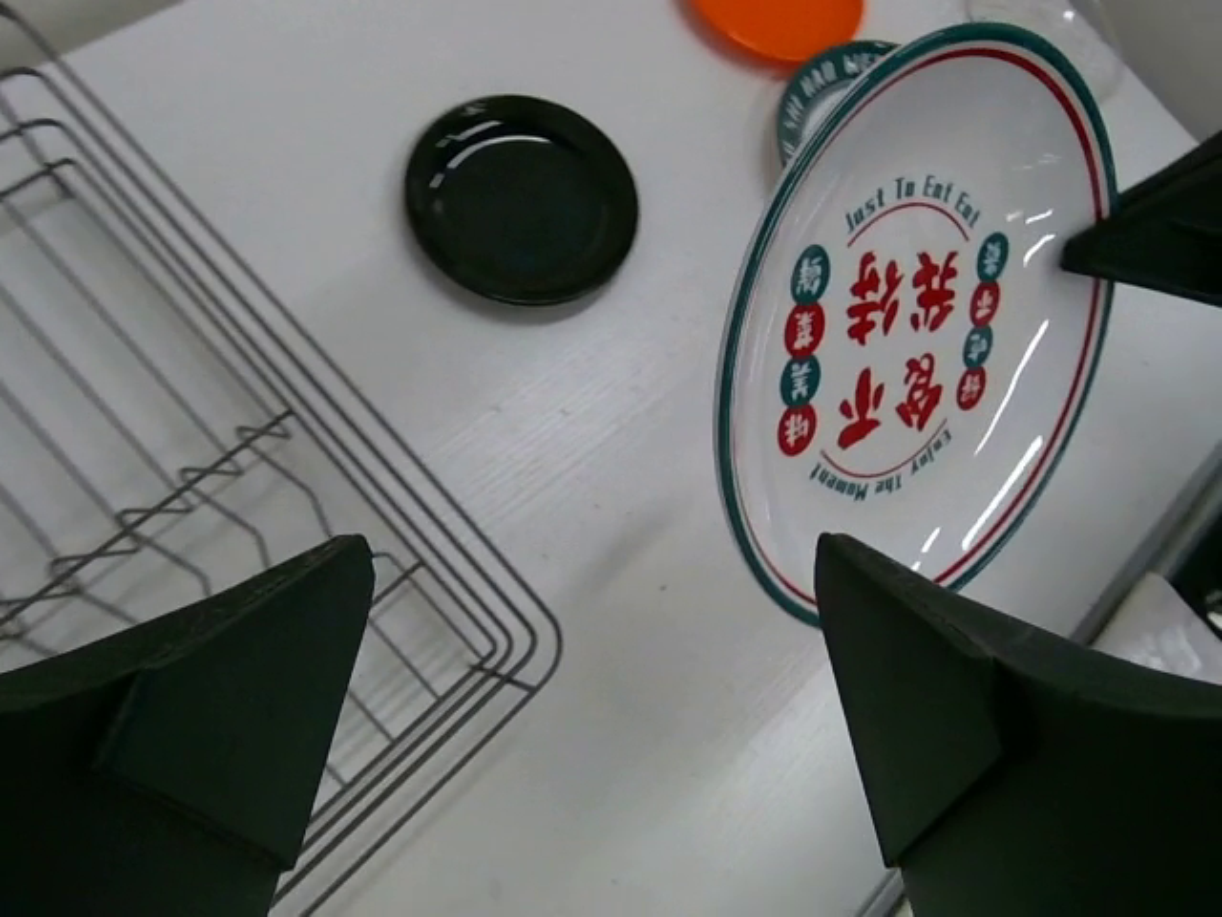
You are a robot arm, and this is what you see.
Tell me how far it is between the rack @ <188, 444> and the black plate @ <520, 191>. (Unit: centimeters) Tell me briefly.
The distance from the rack @ <188, 444> to the black plate @ <520, 191> is 25.2 cm.

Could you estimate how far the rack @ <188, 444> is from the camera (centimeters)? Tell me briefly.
In camera coordinates, the rack @ <188, 444> has a depth of 40.8 cm.

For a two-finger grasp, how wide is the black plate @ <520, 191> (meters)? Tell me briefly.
In reality, the black plate @ <520, 191> is 0.147 m wide.

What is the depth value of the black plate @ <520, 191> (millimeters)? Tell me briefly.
Relative to the camera, the black plate @ <520, 191> sits at a depth of 484 mm.

